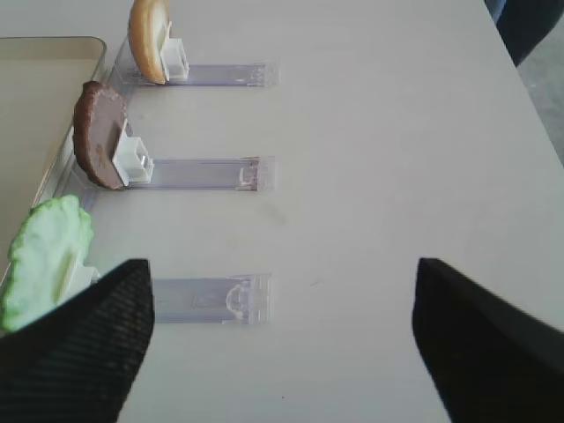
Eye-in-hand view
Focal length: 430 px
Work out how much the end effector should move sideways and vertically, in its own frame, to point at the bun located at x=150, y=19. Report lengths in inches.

5in to the left, then 3in up

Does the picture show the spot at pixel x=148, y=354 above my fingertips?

no

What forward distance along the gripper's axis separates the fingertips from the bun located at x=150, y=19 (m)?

0.35m

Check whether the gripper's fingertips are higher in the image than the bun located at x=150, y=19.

no

